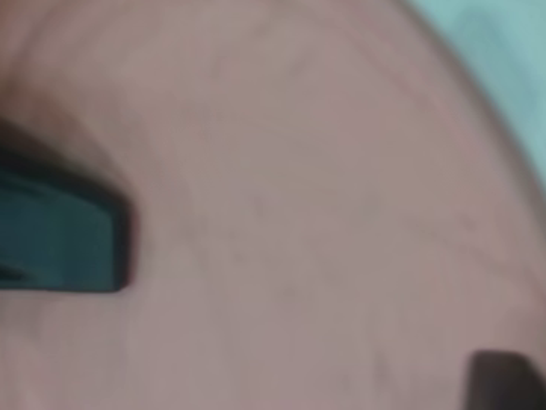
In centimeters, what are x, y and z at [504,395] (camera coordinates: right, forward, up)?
(2.7, 11.0, -2.2)

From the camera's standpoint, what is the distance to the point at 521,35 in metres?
0.381

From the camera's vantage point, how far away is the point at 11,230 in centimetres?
19.8

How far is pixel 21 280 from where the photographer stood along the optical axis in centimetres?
20.1

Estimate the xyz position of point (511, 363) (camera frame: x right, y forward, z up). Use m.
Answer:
(0.030, 0.119, -0.020)

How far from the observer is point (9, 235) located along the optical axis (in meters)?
0.198

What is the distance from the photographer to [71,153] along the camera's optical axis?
0.204m

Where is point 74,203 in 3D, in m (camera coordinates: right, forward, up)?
(-0.042, 0.192, 0.000)

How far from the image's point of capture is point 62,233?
195 millimetres

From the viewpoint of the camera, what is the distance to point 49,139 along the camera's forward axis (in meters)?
0.206

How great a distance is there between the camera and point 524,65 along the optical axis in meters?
0.377

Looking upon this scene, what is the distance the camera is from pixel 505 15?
38.9 centimetres
